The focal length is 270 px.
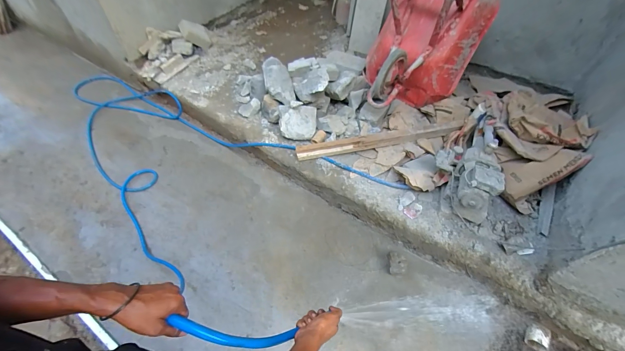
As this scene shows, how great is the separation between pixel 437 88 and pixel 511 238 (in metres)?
0.941

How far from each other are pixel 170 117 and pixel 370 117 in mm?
1449

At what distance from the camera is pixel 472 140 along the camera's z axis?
1.634 metres

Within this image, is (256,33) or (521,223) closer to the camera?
(521,223)

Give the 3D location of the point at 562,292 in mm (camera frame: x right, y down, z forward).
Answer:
(1036, 485, 1112)

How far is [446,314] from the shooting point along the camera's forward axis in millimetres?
991

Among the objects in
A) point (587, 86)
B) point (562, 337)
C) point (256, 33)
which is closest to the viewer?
point (562, 337)

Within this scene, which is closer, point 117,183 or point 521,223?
point 521,223

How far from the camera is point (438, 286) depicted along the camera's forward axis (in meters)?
1.345

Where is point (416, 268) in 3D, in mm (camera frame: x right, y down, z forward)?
(541, 487, 1397)

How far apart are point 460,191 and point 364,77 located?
1.059 metres

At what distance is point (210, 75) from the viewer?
200.2 cm

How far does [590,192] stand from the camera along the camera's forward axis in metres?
1.109

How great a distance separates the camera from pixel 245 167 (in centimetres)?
176.0

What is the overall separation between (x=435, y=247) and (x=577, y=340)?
67.1 centimetres

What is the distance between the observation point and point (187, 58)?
1933 mm

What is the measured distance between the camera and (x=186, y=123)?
6.434 ft

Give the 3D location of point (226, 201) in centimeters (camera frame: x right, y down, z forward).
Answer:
(-51.8, 15.7, 161.4)

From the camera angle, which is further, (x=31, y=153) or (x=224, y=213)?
(x=31, y=153)

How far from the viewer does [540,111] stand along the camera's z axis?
4.842ft

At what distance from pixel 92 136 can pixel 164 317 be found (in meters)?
2.021

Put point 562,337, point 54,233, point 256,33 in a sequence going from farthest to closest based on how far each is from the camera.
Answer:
point 256,33, point 54,233, point 562,337

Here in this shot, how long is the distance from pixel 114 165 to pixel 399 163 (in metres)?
1.789
